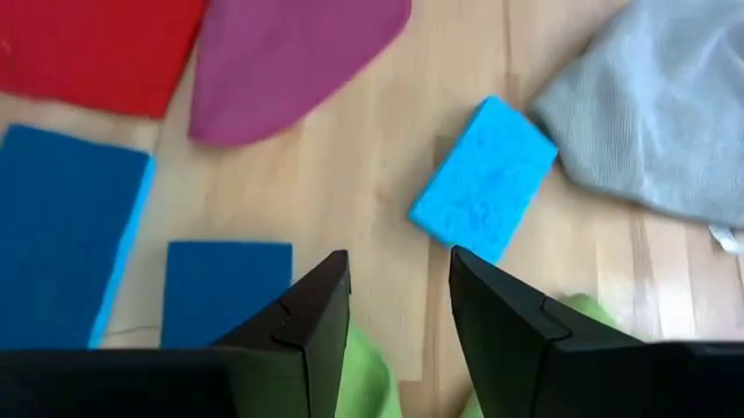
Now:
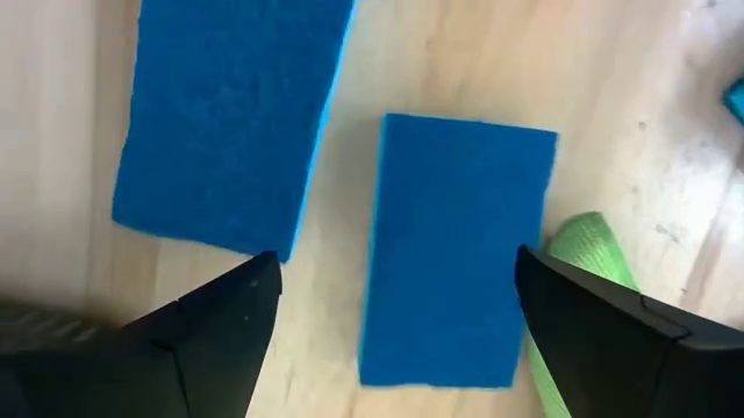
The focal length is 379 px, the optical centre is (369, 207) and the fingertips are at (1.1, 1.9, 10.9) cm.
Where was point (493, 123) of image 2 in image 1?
[247, 242]
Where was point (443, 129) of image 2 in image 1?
[213, 247]
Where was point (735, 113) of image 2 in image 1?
[417, 224]
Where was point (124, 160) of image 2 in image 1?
out of view
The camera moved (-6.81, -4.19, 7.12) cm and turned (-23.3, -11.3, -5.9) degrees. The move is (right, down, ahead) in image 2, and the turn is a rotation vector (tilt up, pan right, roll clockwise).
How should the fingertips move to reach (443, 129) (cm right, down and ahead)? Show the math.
Same point in image 1: (213, 247)
Lens distortion: small
Without the rotation = (213, 247) rotated by (23.3, 11.3, 5.9) degrees = (295, 79)
Disparity in x = 295 - 443 = -148 px
Pixels from centre = 295 - 369 = -74 px
Depth = (focal length · move right - pixels from centre · move ahead) / disparity = (379 · (-6.81) - (-74) · 7.12) / (-148) = (-2580.99 - (-526.88)) / (-148) = -2054.11 / (-148) = 13.9 cm
Right of the camera = (x - centre x) · depth / focal length = (443 - 369) · 13.9 / 379 = 2.7 cm
Down from the camera = (y - centre y) · depth / focal length = (129 - 207) · 13.9 / 379 = -2.9 cm
Offset = (right, down, depth) - fingertips = (2.7, -2.9, 13.9) - (1.1, 1.9, 10.9) = (1.6, -4.8, 3.0) cm
Between the fingers? no
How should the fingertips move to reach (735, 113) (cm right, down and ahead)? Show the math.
Same point in image 1: (417, 224)
Lens distortion: small
Without the rotation = (417, 224) rotated by (23.3, 11.3, 5.9) degrees = (509, 70)
Disparity in x = 509 - 735 = -226 px
Pixels from centre = 509 - 369 = 140 px
Depth = (focal length · move right - pixels from centre · move ahead) / disparity = (379 · (-6.81) - 140 · 7.12) / (-226) = (-2580.99 - 996.8) / (-226) = -3577.79 / (-226) = 15.8 cm
Right of the camera ≈ 15.5 cm
Down from the camera ≈ -4.0 cm
Offset = (right, down, depth) - fingertips = (15.5, -4.0, 15.8) - (1.1, 1.9, 10.9) = (14.4, -5.9, 4.9) cm
Between the fingers? no
